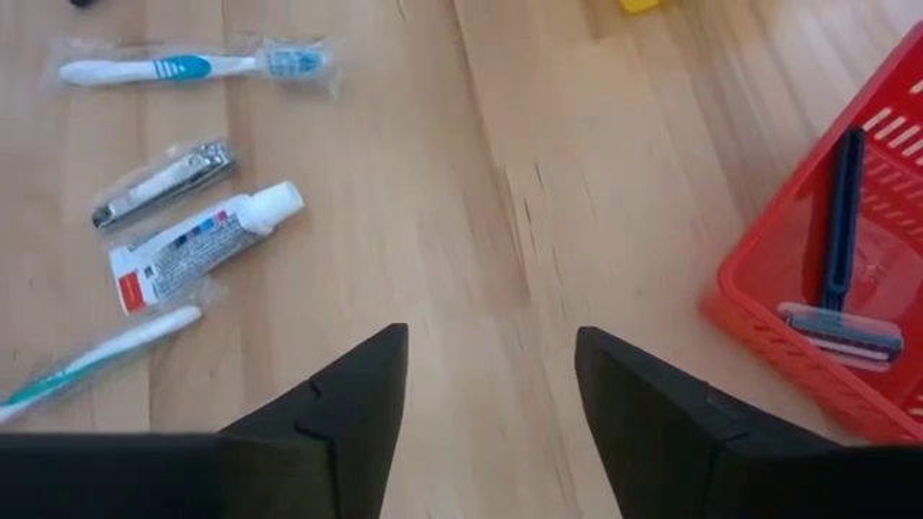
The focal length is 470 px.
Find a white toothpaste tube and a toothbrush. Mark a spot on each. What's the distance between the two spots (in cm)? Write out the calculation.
White toothpaste tube: pixel (159, 264), depth ≈ 22.7 cm
Toothbrush: pixel (283, 62), depth ≈ 24.7 cm
Gap across the image ≈ 11.9 cm
Depth gap = 24.7 - 22.7 = 2.0 cm
Distance = sqrt(gap across the image^2 + depth gap^2) = sqrt(11.9^2 + 2.0^2) = 12.1 cm
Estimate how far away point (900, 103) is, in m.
0.21
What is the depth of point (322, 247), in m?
0.23
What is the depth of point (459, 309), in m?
0.22
